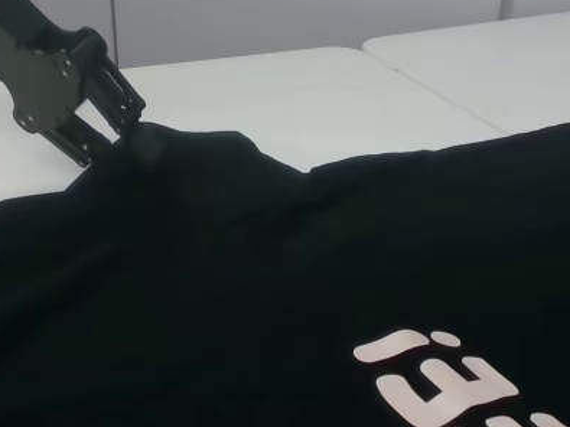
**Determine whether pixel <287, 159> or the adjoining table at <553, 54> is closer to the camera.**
Pixel <287, 159>.

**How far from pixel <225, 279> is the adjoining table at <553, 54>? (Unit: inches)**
Approximately 18 inches.

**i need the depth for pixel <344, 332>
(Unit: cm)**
Approximately 41 centimetres.

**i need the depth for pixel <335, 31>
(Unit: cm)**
Approximately 88 centimetres.

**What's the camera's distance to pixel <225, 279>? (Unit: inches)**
Approximately 18 inches.

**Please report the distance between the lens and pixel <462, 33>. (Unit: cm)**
Approximately 84 centimetres.

